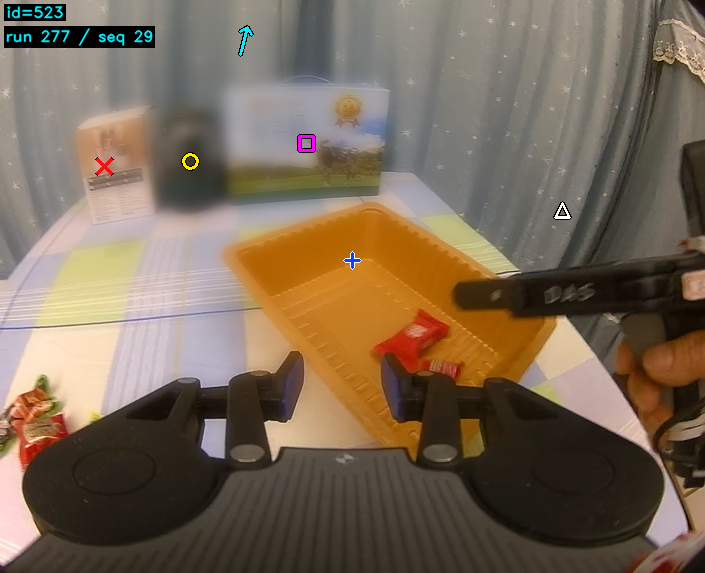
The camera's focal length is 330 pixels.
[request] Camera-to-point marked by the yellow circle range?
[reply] approx. 47.2 centimetres
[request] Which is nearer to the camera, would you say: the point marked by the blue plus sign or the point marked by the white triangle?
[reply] the point marked by the blue plus sign
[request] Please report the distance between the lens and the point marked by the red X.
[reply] approx. 42.4 centimetres
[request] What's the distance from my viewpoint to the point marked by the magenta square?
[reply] approx. 51.5 centimetres
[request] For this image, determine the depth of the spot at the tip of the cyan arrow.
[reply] approx. 47.6 centimetres
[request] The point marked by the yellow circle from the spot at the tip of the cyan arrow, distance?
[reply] approx. 29.7 centimetres
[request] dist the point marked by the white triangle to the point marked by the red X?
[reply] approx. 127.9 centimetres
